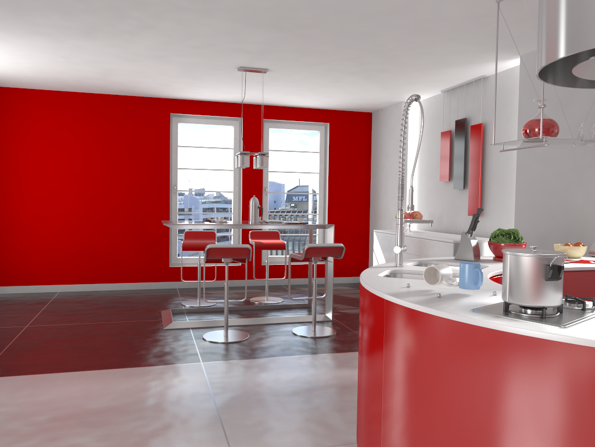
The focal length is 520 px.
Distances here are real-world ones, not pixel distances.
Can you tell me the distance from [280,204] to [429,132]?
237cm

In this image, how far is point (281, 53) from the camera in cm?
478

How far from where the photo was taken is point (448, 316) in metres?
1.67

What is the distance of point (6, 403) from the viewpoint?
3.07 m

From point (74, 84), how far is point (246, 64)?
240 cm

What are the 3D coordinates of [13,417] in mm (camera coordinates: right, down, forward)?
(-1586, 1083, 2879)

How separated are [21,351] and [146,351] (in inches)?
38.8

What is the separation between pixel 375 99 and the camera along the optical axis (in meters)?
6.88

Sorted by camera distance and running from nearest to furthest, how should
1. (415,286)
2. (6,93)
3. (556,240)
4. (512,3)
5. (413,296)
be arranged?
1. (413,296)
2. (415,286)
3. (512,3)
4. (556,240)
5. (6,93)

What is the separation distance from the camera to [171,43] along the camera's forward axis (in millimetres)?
4554

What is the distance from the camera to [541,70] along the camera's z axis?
1.73 meters

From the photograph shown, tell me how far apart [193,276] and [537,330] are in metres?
6.16

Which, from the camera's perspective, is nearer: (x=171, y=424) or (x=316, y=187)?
(x=171, y=424)

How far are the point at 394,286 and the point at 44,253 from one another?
5.82 m

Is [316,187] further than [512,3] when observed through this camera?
Yes

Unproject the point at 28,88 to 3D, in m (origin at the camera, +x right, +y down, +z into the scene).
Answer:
(-3.39, -1.71, 6.50)

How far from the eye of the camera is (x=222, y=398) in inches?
126

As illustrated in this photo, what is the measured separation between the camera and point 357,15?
3.78m

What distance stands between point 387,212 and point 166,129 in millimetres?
3283

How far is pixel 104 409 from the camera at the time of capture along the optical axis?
3.01m

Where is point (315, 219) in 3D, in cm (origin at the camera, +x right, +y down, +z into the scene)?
(27, -6, 781)

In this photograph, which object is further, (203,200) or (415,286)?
(203,200)

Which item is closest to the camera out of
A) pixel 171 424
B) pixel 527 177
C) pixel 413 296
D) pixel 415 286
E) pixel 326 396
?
pixel 413 296
